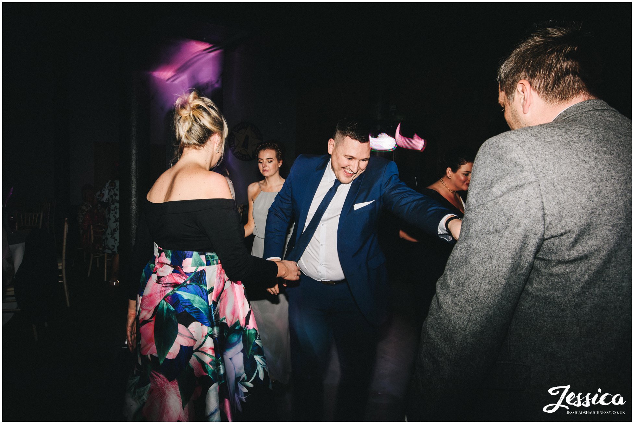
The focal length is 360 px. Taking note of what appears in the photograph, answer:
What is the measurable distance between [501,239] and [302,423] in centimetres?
109

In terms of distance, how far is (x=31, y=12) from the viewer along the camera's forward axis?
21.0 ft

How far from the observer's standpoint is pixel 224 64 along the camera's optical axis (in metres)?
7.54

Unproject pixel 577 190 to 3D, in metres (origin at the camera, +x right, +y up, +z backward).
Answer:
(0.56, 0.05, -0.77)

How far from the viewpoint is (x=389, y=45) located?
4969mm

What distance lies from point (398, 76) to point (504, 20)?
234 cm

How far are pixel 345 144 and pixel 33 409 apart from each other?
8.55ft

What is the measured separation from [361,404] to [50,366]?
98.4 inches

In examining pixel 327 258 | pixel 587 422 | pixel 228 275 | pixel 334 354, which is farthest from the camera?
pixel 334 354

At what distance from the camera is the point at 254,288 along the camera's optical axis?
295cm

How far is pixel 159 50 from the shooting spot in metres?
3.91

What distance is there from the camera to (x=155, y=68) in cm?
390

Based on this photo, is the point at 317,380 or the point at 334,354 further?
the point at 334,354

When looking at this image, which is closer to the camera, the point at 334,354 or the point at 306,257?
the point at 306,257

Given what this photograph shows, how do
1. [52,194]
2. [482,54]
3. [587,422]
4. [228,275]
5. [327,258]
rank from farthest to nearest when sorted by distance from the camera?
[52,194] > [482,54] > [327,258] > [228,275] > [587,422]

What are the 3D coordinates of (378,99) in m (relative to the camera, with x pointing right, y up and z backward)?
(0.95, 1.75, -5.50)

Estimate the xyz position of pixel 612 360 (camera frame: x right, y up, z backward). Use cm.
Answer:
(68, -34, -82)

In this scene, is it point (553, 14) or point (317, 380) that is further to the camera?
point (553, 14)

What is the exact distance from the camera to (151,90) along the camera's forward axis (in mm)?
3908

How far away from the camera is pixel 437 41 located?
519 centimetres

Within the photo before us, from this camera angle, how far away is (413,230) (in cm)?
244

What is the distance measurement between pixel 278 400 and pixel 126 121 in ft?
10.5

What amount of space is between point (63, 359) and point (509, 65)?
3.71 metres
